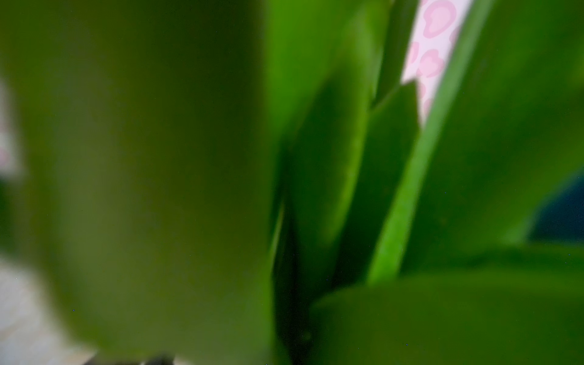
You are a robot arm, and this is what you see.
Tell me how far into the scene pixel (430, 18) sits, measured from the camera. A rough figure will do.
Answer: 522 mm
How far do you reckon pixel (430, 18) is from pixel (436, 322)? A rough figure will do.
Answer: 707 mm
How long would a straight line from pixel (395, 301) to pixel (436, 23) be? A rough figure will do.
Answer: 701 mm
